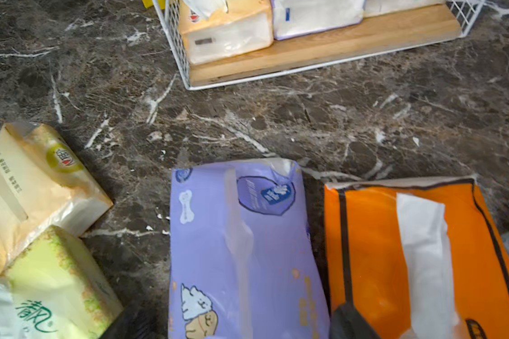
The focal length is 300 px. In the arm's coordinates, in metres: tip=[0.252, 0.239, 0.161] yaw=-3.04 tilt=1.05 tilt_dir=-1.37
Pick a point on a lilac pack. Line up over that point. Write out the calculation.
Lilac pack: at (249, 312)
Where the gripper would land: (262, 333)
Gap right in the image ≈ -0.007 m
Gap up in the image ≈ 0.010 m
Image right, in the arm's axes = (cos(yaw), sin(yaw)) = (cos(-3.04), sin(-3.04)) = (-0.995, -0.101)
Image up, in the arm's axes = (-sin(yaw), cos(yaw)) = (0.101, -0.995)
Move = gap right * image right + gap up * image up = -0.007 * (-0.995, -0.101) + 0.010 * (0.101, -0.995) = (0.008, -0.009) m
New position = tip + move = (0.252, 0.239) + (0.008, -0.009) = (0.260, 0.230) m
Length of the move = sqrt(0.008^2 + (-0.009)^2) = 0.012 m
Lined up before the move (within 0.02 m)? 0.012 < 0.02, so yes
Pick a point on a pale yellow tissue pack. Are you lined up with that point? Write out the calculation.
Pale yellow tissue pack: at (23, 184)
Where the gripper would land: (262, 333)
Gap right in the image ≈ -0.192 m
Gap up in the image ≈ 0.098 m
Image right, in the arm's axes = (cos(yaw), sin(yaw)) = (cos(-3.04), sin(-3.04)) = (-0.995, -0.101)
Image up, in the arm's axes = (-sin(yaw), cos(yaw)) = (0.101, -0.995)
Move = gap right * image right + gap up * image up = -0.192 * (-0.995, -0.101) + 0.098 * (0.101, -0.995) = (0.201, -0.078) m
New position = tip + move = (0.252, 0.239) + (0.201, -0.078) = (0.453, 0.161) m
Length of the move = sqrt(0.201^2 + (-0.078)^2) = 0.216 m
Lined up (within 0.02 m)? 0.216 >= 0.02, so no
